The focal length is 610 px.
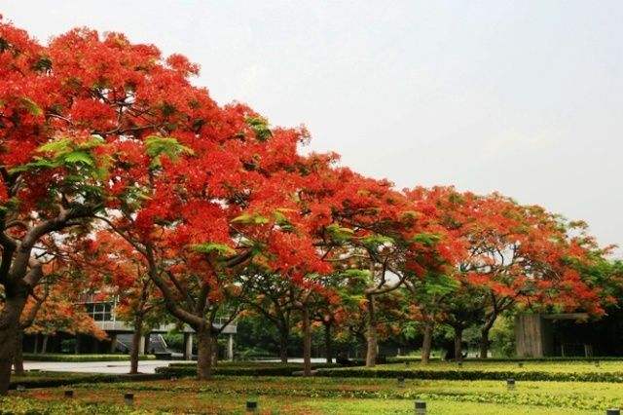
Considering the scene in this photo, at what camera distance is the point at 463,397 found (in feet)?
50.4

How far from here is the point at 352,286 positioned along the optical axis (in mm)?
28297

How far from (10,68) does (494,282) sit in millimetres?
24001

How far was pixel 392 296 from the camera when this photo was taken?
3572cm

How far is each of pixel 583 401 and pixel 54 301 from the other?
33588 mm

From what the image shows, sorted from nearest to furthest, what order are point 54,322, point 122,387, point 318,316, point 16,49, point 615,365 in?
point 16,49, point 122,387, point 615,365, point 318,316, point 54,322

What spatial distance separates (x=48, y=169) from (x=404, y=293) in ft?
82.4

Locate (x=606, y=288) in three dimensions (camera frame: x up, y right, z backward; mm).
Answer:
(-4801, 17451, -36188)

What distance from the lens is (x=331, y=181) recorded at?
1945 cm

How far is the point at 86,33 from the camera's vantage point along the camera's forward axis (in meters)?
16.5

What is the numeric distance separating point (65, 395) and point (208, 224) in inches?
246

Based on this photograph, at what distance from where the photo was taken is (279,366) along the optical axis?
33531mm

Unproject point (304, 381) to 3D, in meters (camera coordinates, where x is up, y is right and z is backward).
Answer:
(-6.45, -0.27, -22.75)

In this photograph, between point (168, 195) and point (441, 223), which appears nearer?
point (168, 195)

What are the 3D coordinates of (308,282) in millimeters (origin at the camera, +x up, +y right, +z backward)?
(-3096, -142, -25469)

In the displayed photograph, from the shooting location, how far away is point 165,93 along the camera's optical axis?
48.4 feet

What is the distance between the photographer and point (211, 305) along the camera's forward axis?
29.5m

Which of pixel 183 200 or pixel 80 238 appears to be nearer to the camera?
pixel 183 200

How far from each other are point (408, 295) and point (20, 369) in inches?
769

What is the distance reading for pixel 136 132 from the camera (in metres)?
16.0

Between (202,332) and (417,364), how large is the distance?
16076 millimetres

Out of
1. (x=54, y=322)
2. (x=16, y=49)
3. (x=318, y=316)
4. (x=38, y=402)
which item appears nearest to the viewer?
(x=38, y=402)

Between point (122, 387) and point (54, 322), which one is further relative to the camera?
point (54, 322)
